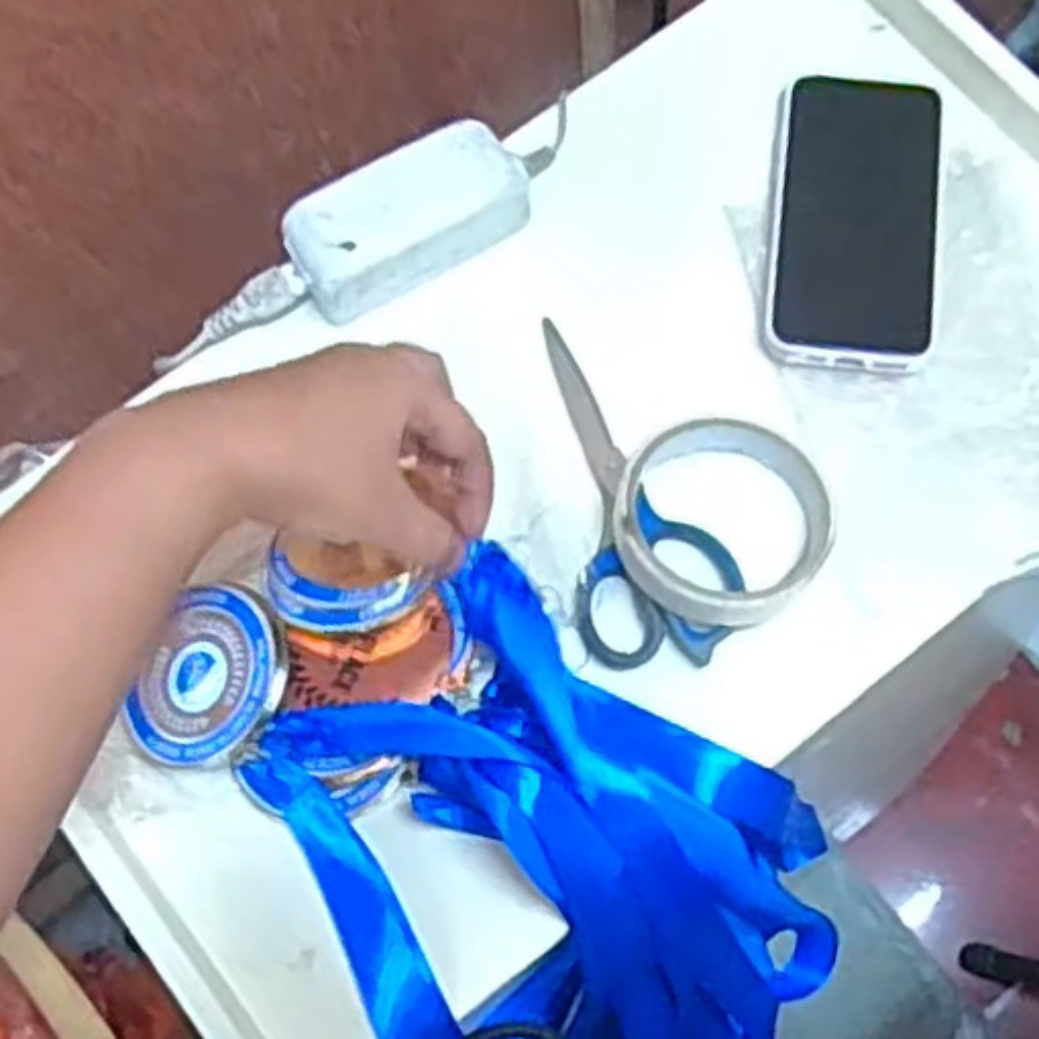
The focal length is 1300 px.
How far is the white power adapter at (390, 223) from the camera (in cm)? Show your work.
Edges: (299, 275), (521, 160)
Physical size across the view: about 10.8 cm
Size in pixels = sqrt((521 - 299)^2 + (275 - 160)^2) = 250 px
Distance = focal length * physical size / size in pixels = 1300 * 10.8 / 250 = 56.2 cm
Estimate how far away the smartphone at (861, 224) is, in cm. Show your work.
Edges: (867, 80), (844, 369)
Physical size across the view: about 12.7 cm
Size in pixels = sqrt((867 - 844)^2 + (369 - 80)^2) = 290 px
Distance = focal length * physical size / size in pixels = 1300 * 12.7 / 290 = 56.9 cm
